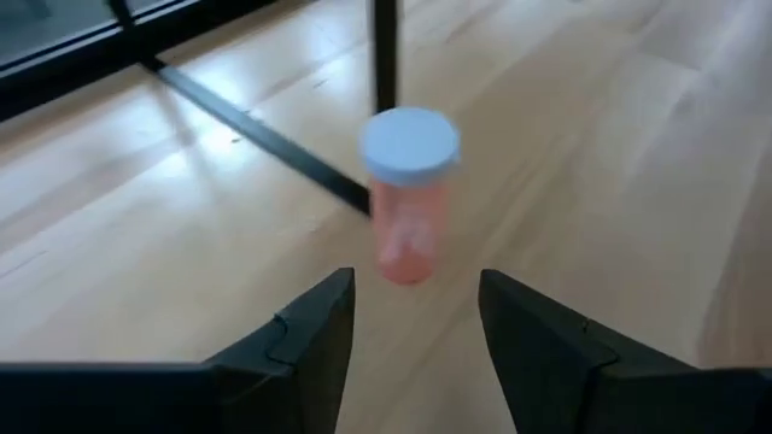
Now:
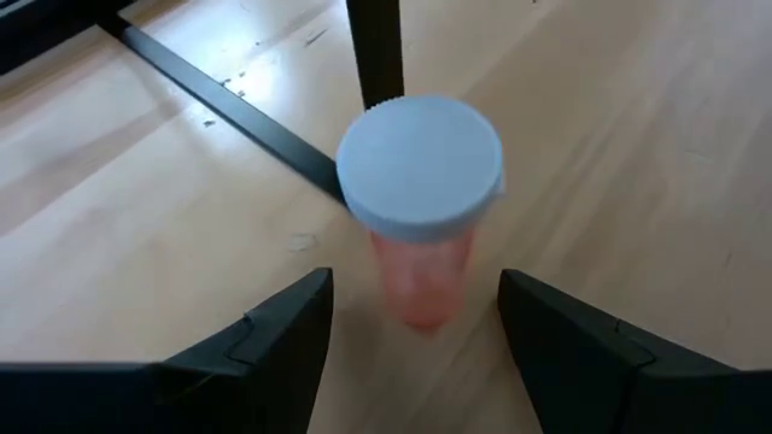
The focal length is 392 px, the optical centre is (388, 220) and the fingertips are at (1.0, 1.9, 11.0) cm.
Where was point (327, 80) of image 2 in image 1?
[330, 116]
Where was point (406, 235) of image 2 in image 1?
[401, 179]
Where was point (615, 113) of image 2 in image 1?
[548, 144]
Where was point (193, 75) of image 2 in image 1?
[221, 105]
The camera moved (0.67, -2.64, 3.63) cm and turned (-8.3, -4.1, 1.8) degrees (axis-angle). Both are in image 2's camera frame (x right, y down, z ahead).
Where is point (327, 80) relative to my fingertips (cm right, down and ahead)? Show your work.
Same point in image 1: (330, 116)
Lens distortion: small
Corrected for the turn = (330, 116) rotated by (8.3, 4.1, -1.8) degrees = (352, 55)
Parallax in x = 352 - 327 = 25 px
Pixels from centre = 352 - 388 = -36 px
Depth = (focal length * move right - pixels from centre * move ahead) / parallax = (392 * 0.67 - (-36) * 3.63) / 25 = (262.64 - (-130.68)) / 25 = 393.32 / 25 = 15.7 cm
Right of the camera = (x - centre x) * depth / focal length = (327 - 388) * 15.7 / 392 = -2.4 cm
Down from the camera = (y - centre y) * depth / focal length = (80 - 220) * 15.7 / 392 = -5.6 cm
From the fingertips = (right, down, depth) - fingertips = (-2.4, -5.6, 15.7) - (1.0, 1.9, 11.0) = (-3.4, -7.5, 4.7) cm
If I closed now, would that point be between the fingertips? no
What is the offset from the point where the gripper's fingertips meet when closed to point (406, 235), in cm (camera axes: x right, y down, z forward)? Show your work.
Same point in image 1: (401, 179)
Lens distortion: small
Corrected for the turn = (401, 179) rotated by (8.3, 4.1, -1.8) degrees = (428, 119)
Parallax in y = 119 - 235 = -116 px
Pixels from centre = 119 - 220 = -101 px
Depth = (focal length * move down - pixels from centre * move ahead) / parallax = (392 * (-2.64) - (-101) * 3.63) / (-116) = (-1034.88 - (-366.63)) / (-116) = -668.25 / (-116) = 5.8 cm
Right of the camera = (x - centre x) * depth / focal length = (406 - 388) * 5.8 / 392 = 0.3 cm
Down from the camera = (y - centre y) * depth / focal length = (235 - 220) * 5.8 / 392 = 0.2 cm
From the fingertips = (right, down, depth) - fingertips = (0.3, 0.2, 5.8) - (1.0, 1.9, 11.0) = (-0.7, -1.7, -5.2) cm
If I closed now, would that point be between the fingertips? no
